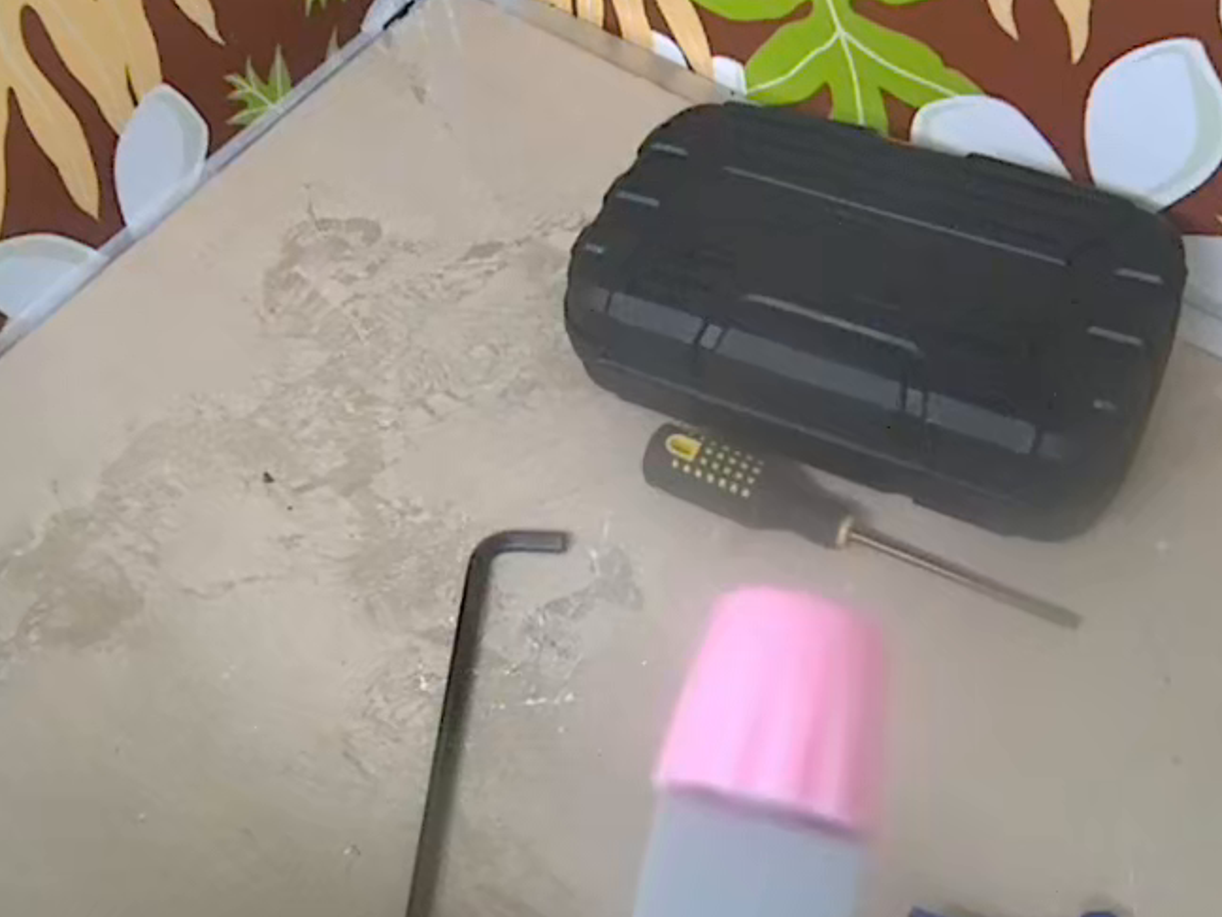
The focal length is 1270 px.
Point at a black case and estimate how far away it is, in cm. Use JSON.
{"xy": [902, 312], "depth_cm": 51.8}
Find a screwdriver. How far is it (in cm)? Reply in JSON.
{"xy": [762, 493], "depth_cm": 54.3}
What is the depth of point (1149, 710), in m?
0.494
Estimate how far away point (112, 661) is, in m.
0.571
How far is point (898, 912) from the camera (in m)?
0.468
